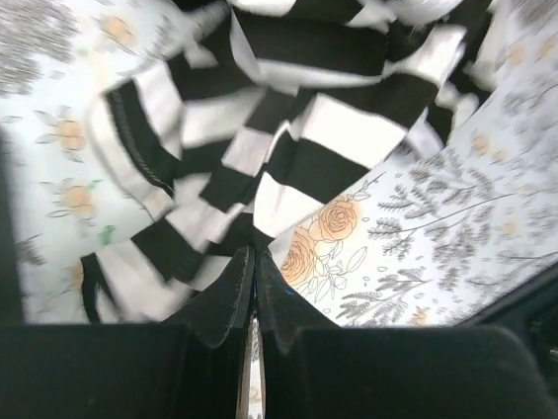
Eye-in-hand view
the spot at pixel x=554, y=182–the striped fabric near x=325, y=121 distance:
25.0 cm
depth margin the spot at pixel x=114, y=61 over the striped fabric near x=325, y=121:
6.1 cm
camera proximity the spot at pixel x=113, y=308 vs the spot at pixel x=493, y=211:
The spot at pixel x=113, y=308
